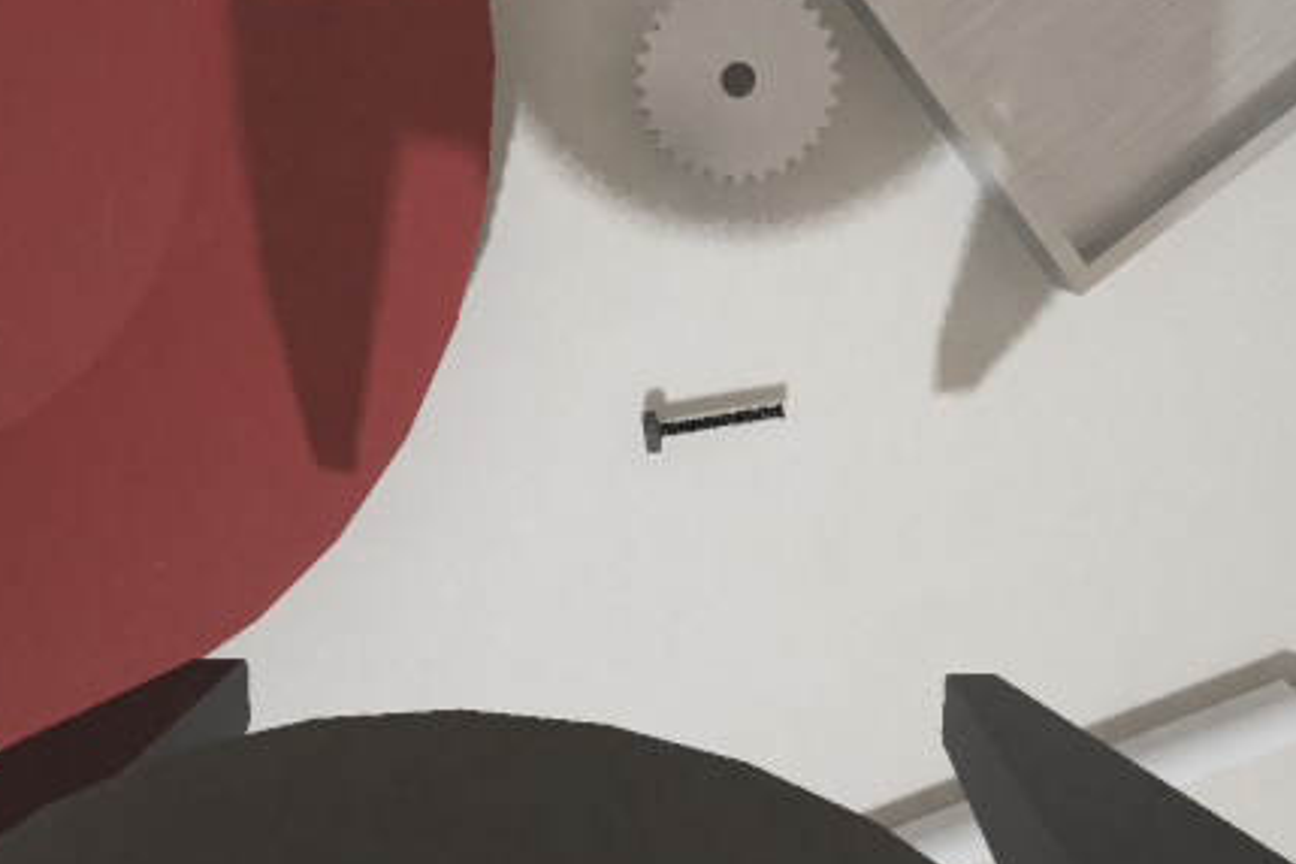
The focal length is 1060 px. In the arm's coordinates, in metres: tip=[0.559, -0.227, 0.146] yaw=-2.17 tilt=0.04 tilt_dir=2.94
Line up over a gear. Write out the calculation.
Gear: at (753, 43)
Going straight down, the gripper lands at: (615, 557)
Offset right in the picture ≈ 0.021 m
Offset up in the picture ≈ 0.087 m
Picture right, in the arm's axes = (cos(yaw), sin(yaw)) = (cos(-2.17), sin(-2.17)) = (-0.564, -0.826)
Picture up, in the arm's axes = (-sin(yaw), cos(yaw)) = (0.826, -0.564)
Move = offset right * picture right + offset up * picture up = 0.021 * (-0.564, -0.826) + 0.087 * (0.826, -0.564) = (0.060, -0.066) m
Goal = tip + move = (0.559, -0.227) + (0.060, -0.066) = (0.619, -0.293) m
Distance to move = sqrt(0.060^2 + (-0.066)^2) = 0.089 m
Lined up before moving (within 0.02 m)? 0.089 >= 0.02, so no
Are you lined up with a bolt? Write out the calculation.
Bolt: at (696, 424)
Going straight down, the gripper lands at: (615, 557)
Offset right in the picture ≈ 0.014 m
Offset up in the picture ≈ 0.026 m
Picture right, in the arm's axes = (cos(yaw), sin(yaw)) = (cos(-2.17), sin(-2.17)) = (-0.564, -0.826)
Picture up, in the arm's axes = (-sin(yaw), cos(yaw)) = (0.826, -0.564)
Move = offset right * picture right + offset up * picture up = 0.014 * (-0.564, -0.826) + 0.026 * (0.826, -0.564) = (0.014, -0.026) m
Goal = tip + move = (0.559, -0.227) + (0.014, -0.026) = (0.573, -0.253) m
Distance to move = sqrt(0.014^2 + (-0.026)^2) = 0.030 m
Lined up (within 0.02 m)? 0.030 >= 0.02, so no
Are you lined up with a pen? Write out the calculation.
Pen: at (1167, 753)
Going straight down, the gripper lands at: (615, 557)
Offset right in the picture ≈ 0.098 m
Offset up in the picture ≈ -0.031 m
Picture right, in the arm's axes = (cos(yaw), sin(yaw)) = (cos(-2.17), sin(-2.17)) = (-0.564, -0.826)
Picture up, in the arm's axes = (-sin(yaw), cos(yaw)) = (0.826, -0.564)
Move = offset right * picture right + offset up * picture up = 0.098 * (-0.564, -0.826) + (-0.031) * (0.826, -0.564) = (-0.081, -0.063) m
Goal = tip + move = (0.559, -0.227) + (-0.081, -0.063) = (0.478, -0.290) m
Distance to move = sqrt((-0.081)^2 + (-0.063)^2) = 0.103 m
Lined up (within 0.02 m)? 0.103 >= 0.02, so no
